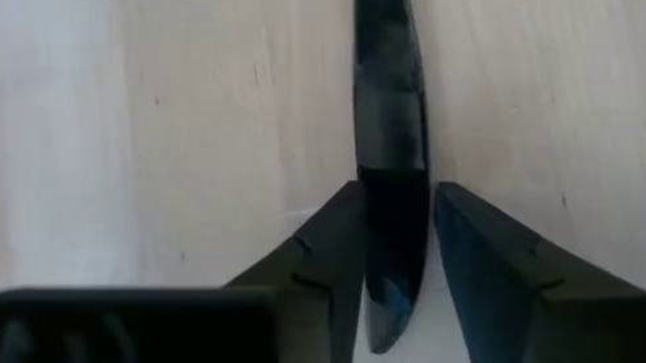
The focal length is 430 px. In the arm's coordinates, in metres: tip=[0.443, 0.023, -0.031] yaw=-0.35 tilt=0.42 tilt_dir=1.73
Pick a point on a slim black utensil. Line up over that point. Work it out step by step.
Slim black utensil: at (388, 145)
Where the gripper would land: (407, 203)
Error right in the image: about -0.001 m
Error up in the image: about 0.015 m
Image right, in the arm's axes = (cos(yaw), sin(yaw)) = (cos(-0.35), sin(-0.35)) = (0.939, -0.343)
Image up, in the arm's axes = (-sin(yaw), cos(yaw)) = (0.343, 0.939)
Move = error right * image right + error up * image up = -0.001 * (0.939, -0.343) + 0.015 * (0.343, 0.939) = (0.004, 0.014) m
Goal = tip + move = (0.443, 0.023) + (0.004, 0.014) = (0.447, 0.037) m
Length of the move = sqrt(0.004^2 + 0.014^2) = 0.015 m
Lined up already (within 0.02 m)? 0.015 < 0.02, so yes
